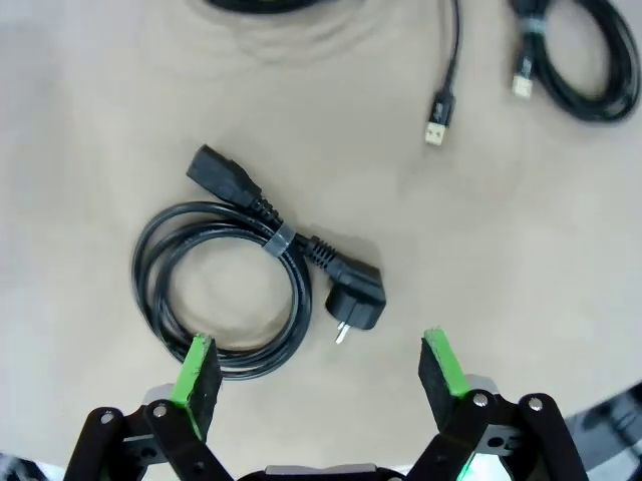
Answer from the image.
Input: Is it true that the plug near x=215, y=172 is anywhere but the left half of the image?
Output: no
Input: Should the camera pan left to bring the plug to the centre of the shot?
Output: yes
